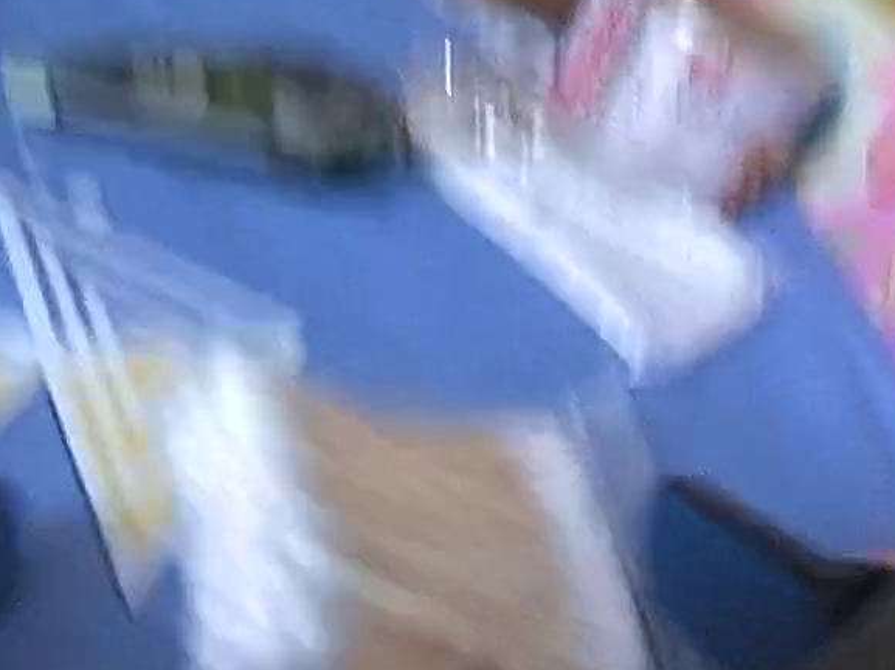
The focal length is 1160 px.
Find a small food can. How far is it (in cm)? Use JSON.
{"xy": [678, 87], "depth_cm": 32.6}
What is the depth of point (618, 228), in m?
0.293
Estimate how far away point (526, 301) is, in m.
0.267
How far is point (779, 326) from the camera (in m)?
0.300
